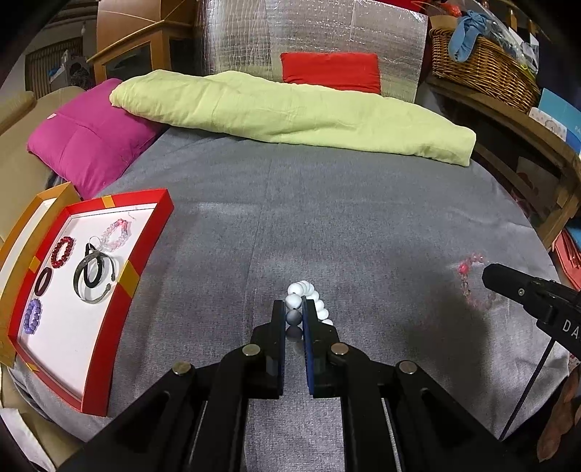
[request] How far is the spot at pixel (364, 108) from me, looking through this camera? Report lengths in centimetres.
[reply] Around 40.6cm.
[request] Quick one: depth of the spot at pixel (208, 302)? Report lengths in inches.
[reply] Around 7.1in.
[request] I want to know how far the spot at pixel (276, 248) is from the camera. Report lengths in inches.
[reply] 8.7in from the camera.
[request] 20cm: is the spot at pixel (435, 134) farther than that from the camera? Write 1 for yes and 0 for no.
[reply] 1
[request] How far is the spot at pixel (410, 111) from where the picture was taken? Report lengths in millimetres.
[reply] About 403mm.
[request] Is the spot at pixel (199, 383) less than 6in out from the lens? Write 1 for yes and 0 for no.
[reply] 1
